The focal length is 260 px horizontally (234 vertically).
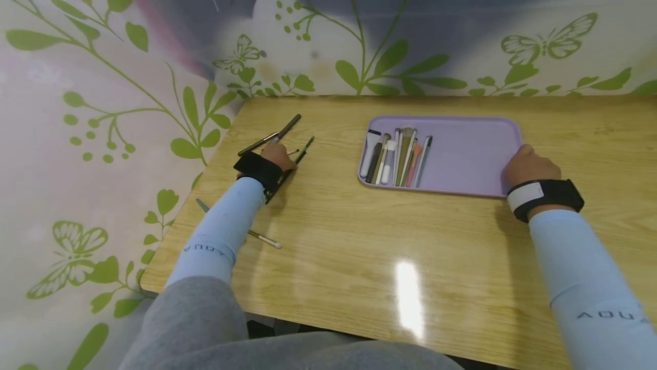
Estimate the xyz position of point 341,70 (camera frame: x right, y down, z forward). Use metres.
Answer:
(0.030, -0.287, 0.584)

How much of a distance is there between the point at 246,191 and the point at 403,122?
401mm

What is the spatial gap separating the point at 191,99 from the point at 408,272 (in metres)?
0.57

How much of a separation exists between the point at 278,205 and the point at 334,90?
350 mm

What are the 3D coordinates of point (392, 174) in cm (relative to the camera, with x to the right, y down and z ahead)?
(12.7, -2.4, 51.4)

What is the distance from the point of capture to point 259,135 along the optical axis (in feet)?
2.20

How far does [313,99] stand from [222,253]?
0.55 meters

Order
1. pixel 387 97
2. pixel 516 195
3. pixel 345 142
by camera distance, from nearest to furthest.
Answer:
pixel 516 195
pixel 345 142
pixel 387 97

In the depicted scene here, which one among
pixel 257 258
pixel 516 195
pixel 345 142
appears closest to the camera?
pixel 516 195

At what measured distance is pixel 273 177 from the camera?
45.3 cm

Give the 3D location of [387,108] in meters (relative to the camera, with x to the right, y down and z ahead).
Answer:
(0.149, -0.213, 0.648)

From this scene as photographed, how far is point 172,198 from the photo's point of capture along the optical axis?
0.54 metres

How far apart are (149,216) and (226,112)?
1.141ft

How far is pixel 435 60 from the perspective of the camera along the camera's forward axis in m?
0.50

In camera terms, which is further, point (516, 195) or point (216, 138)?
point (216, 138)

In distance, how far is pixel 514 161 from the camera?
0.45m

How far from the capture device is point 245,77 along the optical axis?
680 millimetres

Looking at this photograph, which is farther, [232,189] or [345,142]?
[345,142]

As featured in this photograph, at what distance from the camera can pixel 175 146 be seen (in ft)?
1.73

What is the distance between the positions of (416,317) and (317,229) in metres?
0.22

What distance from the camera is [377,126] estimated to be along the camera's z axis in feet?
1.96

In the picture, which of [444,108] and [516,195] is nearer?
[516,195]

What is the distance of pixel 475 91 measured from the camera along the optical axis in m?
0.56
